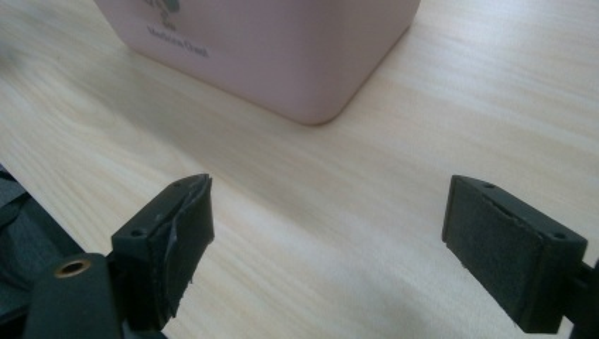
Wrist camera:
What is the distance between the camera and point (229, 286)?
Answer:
14.2 cm.
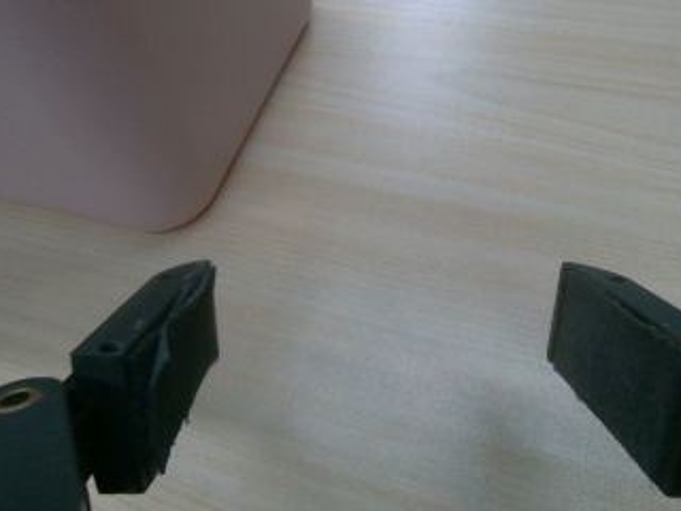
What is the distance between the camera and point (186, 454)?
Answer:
12.4 cm.
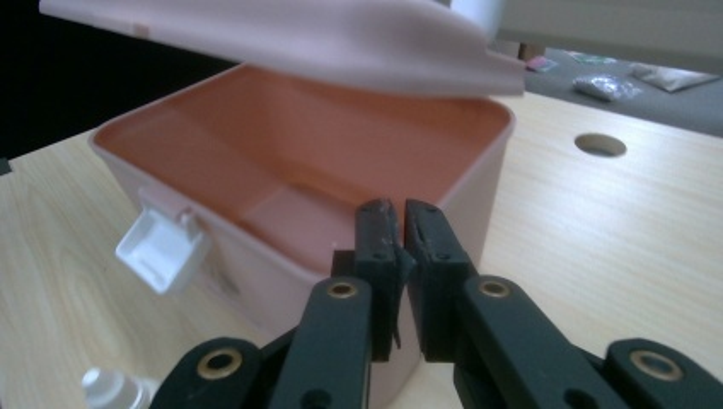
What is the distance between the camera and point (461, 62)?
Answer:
13.4 cm.
